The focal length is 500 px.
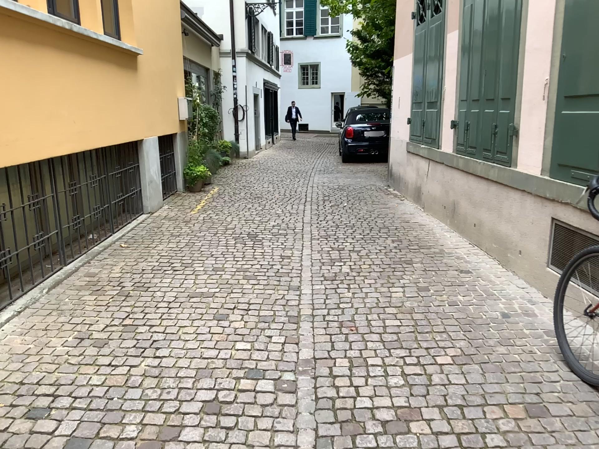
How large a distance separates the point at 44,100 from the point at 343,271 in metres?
2.80

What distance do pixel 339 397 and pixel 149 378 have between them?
40.0 inches

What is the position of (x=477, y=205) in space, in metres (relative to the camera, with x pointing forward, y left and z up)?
(4.99, -1.83, 0.19)

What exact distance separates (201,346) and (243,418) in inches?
30.9

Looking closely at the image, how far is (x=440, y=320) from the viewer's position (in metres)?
3.33

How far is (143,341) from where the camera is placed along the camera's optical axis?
3092mm

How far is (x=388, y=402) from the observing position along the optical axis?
2.47m

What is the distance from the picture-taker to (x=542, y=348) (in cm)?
290

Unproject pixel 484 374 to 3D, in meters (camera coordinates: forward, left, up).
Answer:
(2.67, -1.02, -0.80)

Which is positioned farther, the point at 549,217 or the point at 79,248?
the point at 79,248

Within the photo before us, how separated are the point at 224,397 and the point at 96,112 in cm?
357

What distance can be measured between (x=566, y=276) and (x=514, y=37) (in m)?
2.27

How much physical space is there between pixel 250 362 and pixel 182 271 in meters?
1.74

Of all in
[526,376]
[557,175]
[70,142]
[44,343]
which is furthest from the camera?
[70,142]

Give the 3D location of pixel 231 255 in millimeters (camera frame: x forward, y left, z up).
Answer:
(4906, 618, -297)

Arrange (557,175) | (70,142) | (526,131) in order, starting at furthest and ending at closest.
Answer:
(70,142)
(526,131)
(557,175)

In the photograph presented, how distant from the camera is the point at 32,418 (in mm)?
2305

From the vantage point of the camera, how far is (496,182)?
4520 mm

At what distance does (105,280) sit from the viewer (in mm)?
4133

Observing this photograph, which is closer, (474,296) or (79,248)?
(474,296)

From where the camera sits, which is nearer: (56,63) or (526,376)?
(526,376)

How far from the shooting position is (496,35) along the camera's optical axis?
4.43 m

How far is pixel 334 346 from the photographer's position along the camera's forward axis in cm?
306
